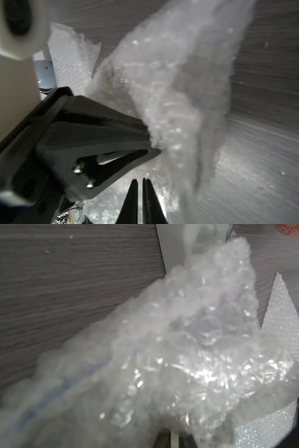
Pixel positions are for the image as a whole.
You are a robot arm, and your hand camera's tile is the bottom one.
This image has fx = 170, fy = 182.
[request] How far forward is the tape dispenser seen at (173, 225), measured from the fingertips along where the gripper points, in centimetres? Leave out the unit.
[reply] 7.1
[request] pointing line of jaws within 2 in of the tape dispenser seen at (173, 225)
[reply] No.
